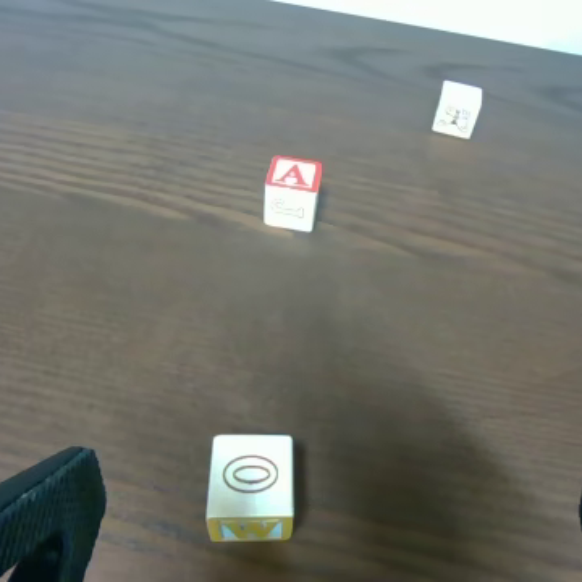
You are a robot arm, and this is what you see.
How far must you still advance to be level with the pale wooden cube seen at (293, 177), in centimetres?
I'd say 22.5 centimetres.
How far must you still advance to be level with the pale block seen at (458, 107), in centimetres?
I'd say 34.4 centimetres.
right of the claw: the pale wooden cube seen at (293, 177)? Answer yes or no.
No
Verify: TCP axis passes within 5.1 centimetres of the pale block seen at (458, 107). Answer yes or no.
No
